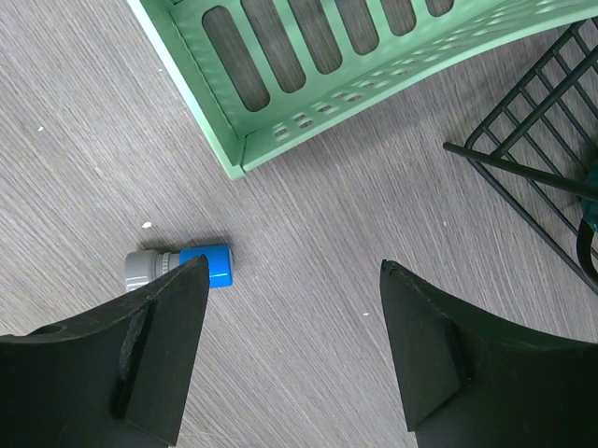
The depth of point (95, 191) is twenty-three centimetres.
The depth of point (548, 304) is thirty centimetres.
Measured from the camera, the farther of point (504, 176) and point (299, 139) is point (504, 176).
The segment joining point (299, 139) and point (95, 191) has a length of fifteen centimetres.
